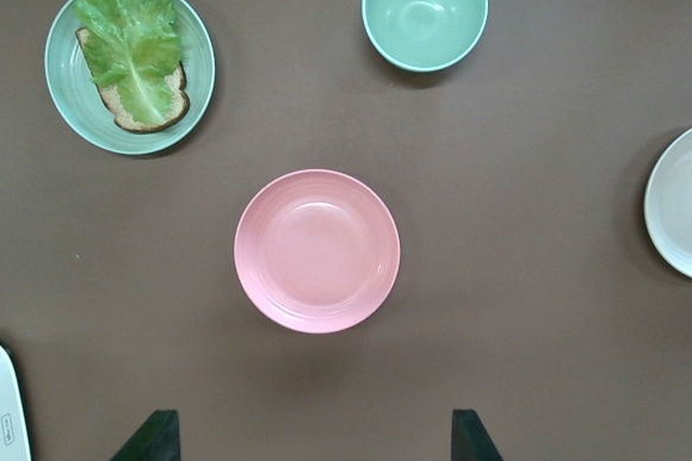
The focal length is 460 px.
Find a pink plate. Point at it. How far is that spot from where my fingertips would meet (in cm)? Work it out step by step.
Where the fingertips would meet: at (317, 420), depth ≈ 16.4 cm
Pink plate: at (316, 251), depth ≈ 57.2 cm
Forward = object depth − fingertip depth = 57.2 − 16.4 = 40.8 cm
Right of the fingertips ≈ -2.6 cm
Down from the fingertips ≈ -5.5 cm
Distance = √(forward² + right² + down²) = √(40.8² + (-2.6)² + (-5.5)²) = 41.3 cm
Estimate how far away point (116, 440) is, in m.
0.609
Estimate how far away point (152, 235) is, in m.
0.578
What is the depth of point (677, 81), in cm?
54.3
